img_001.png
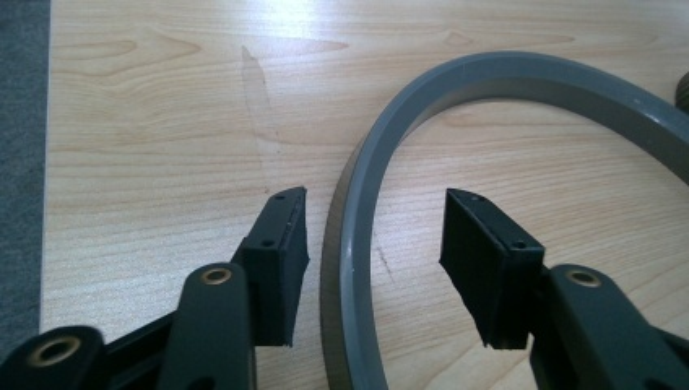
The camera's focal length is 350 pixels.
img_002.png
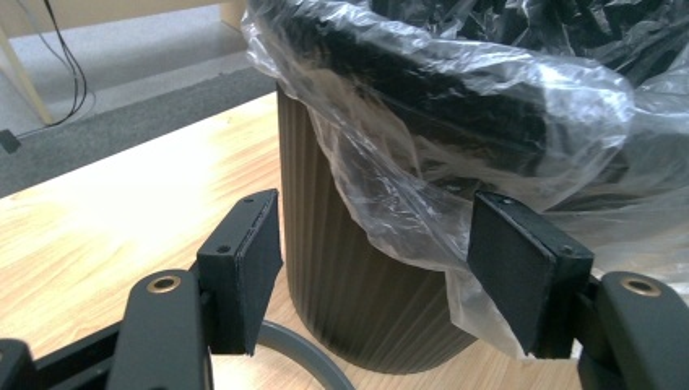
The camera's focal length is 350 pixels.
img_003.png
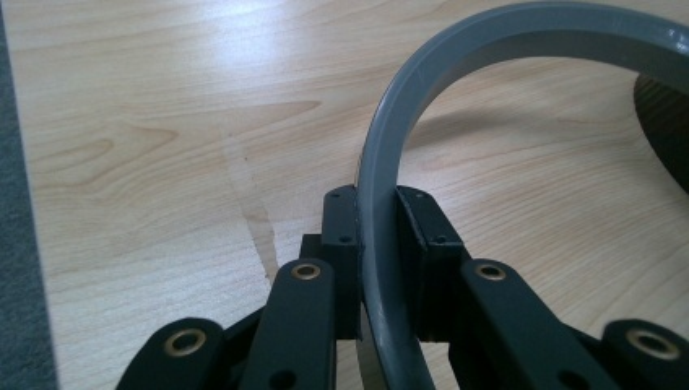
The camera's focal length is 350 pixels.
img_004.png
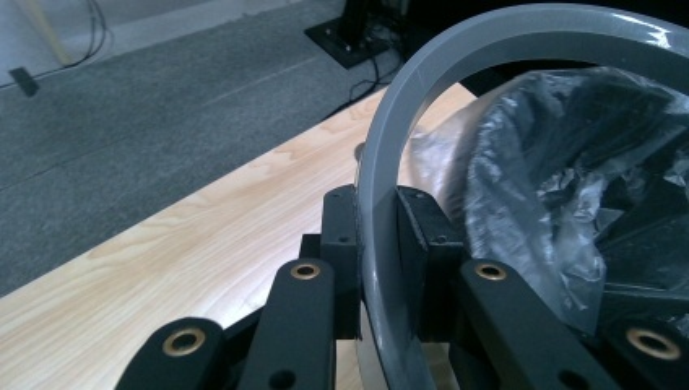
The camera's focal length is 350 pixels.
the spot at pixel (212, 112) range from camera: 130 cm
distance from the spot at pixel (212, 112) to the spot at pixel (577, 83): 129 cm
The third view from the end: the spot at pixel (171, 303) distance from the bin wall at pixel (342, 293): 17 cm
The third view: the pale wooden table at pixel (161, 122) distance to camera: 16 cm
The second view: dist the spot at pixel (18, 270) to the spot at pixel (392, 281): 34 cm
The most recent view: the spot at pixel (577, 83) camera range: 19 cm
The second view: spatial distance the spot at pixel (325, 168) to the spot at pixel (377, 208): 5 cm
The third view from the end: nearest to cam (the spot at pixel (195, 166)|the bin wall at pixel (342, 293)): the bin wall at pixel (342, 293)
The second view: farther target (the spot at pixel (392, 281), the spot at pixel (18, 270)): the spot at pixel (18, 270)
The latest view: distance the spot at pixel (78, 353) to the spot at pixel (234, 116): 110 cm
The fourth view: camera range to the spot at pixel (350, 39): 161 cm
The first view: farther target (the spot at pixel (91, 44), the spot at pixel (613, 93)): the spot at pixel (613, 93)
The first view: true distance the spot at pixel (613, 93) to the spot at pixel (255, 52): 20 cm
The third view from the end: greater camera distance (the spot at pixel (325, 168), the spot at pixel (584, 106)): the spot at pixel (325, 168)
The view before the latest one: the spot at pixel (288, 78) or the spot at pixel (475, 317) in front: the spot at pixel (475, 317)
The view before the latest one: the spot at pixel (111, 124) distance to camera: 15 cm
